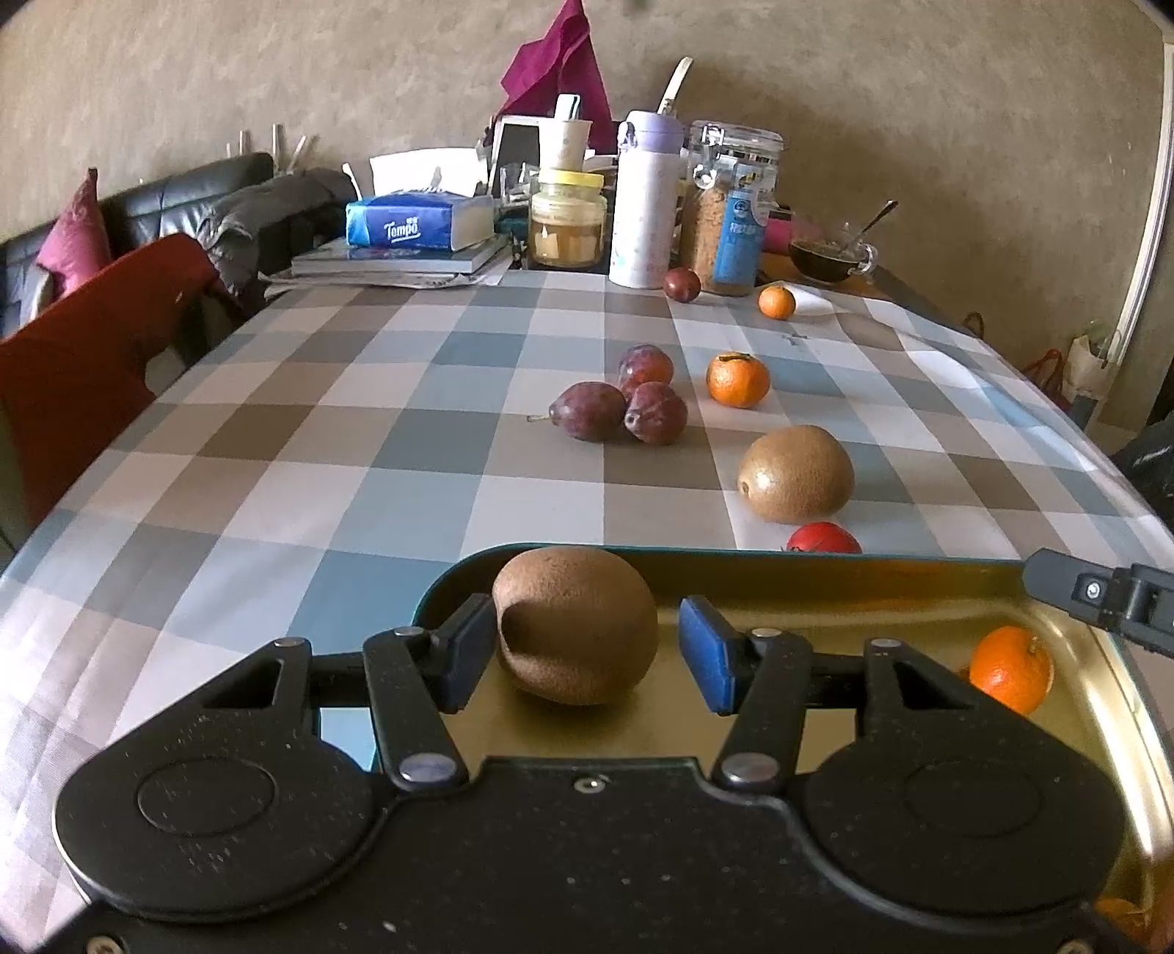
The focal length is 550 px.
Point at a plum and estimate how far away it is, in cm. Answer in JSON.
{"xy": [658, 415], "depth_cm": 29.8}
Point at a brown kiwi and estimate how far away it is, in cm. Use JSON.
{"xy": [577, 614], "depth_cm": 16.4}
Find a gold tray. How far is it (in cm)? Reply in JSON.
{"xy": [837, 601], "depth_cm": 21.3}
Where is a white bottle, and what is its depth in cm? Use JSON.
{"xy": [650, 137], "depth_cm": 46.6}
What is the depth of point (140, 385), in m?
0.384
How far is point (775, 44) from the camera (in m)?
1.188
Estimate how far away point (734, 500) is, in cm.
28.3
